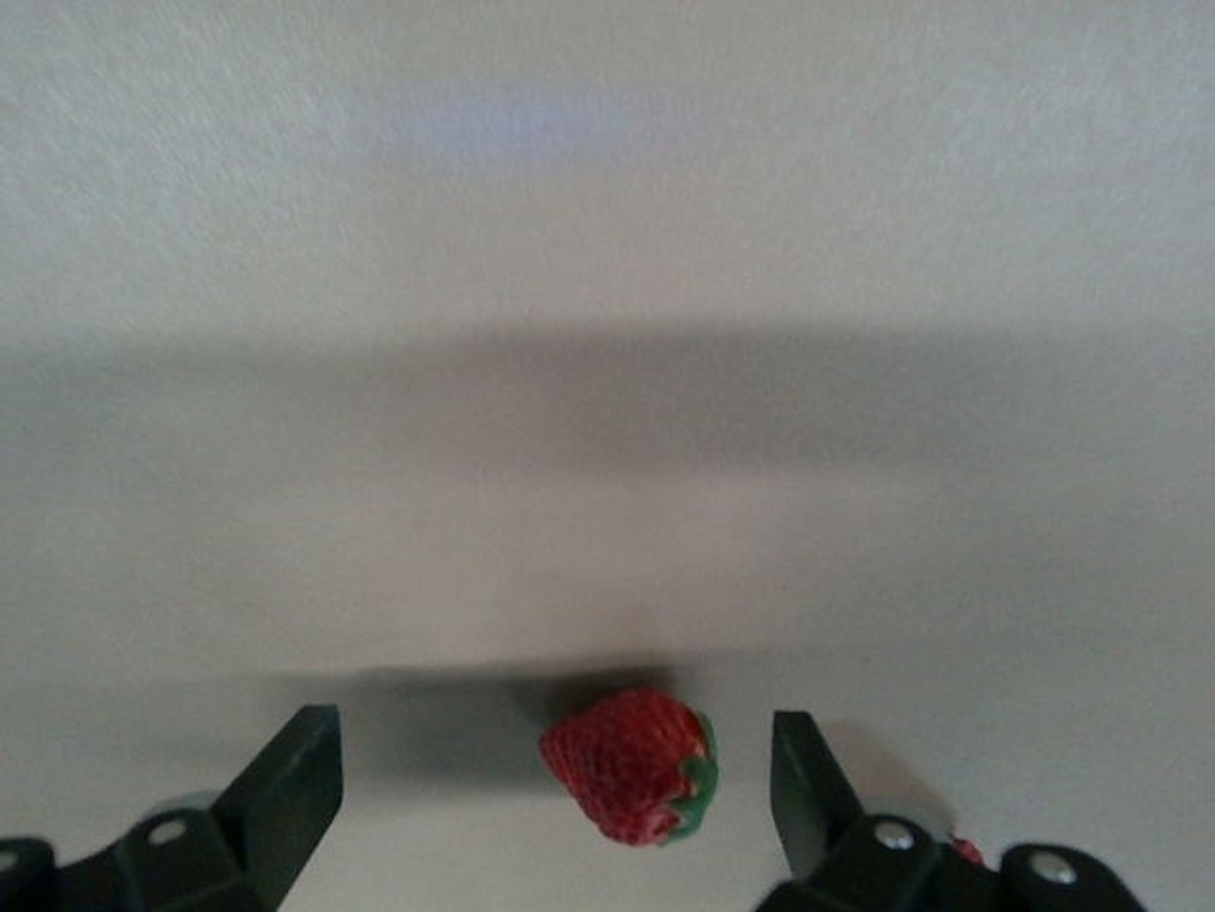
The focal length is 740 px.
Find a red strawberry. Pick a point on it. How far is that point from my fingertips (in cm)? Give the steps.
Where the fingertips would meet: at (563, 726), depth ≈ 16.4 cm
Red strawberry: at (635, 759), depth ≈ 15.4 cm
Ahead = object depth − fingertip depth = 15.4 − 16.4 = -1.0 cm
Right of the fingertips ≈ 1.6 cm
Down from the fingertips ≈ 0.3 cm
Total distance = √(ahead² + right² + down²) = √((-1.0)² + 1.6² + 0.3²) = 1.9 cm
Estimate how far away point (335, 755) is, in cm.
14.7
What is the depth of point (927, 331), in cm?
15.6
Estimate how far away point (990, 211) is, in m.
0.151
